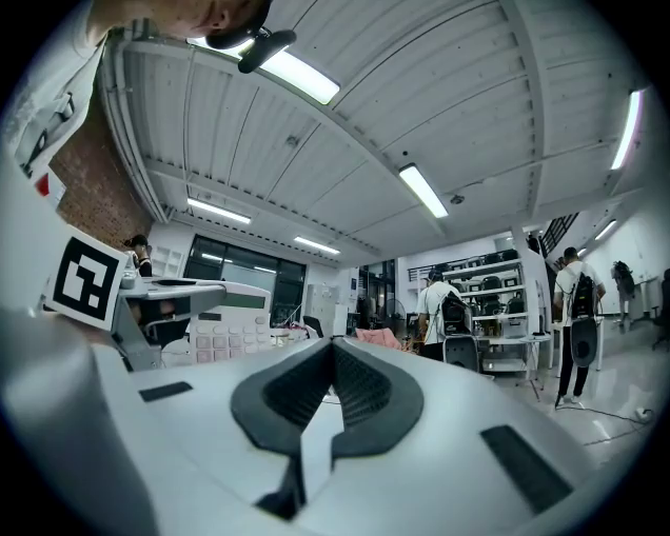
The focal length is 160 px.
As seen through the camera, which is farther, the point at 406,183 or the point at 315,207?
the point at 315,207

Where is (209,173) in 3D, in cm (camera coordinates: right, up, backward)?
(-199.3, 148.1, -187.1)

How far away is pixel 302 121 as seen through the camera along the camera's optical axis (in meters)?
1.263

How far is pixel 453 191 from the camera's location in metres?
1.937

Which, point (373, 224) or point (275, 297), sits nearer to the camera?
point (373, 224)

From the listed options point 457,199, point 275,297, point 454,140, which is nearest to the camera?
point 454,140

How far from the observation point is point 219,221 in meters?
3.378

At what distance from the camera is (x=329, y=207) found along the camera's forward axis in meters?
2.761

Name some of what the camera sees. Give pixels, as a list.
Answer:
- calculator [233,328]

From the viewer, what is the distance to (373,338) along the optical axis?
7.173 feet

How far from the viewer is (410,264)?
6209mm

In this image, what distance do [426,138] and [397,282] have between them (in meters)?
5.616

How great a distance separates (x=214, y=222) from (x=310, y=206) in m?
2.752

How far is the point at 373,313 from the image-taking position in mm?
6003

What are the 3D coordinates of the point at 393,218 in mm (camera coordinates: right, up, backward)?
(1127, 947, -2872)

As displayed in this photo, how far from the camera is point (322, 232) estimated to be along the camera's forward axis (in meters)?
3.362

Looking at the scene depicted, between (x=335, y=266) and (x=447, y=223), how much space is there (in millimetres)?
3488

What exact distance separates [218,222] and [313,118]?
3560 millimetres
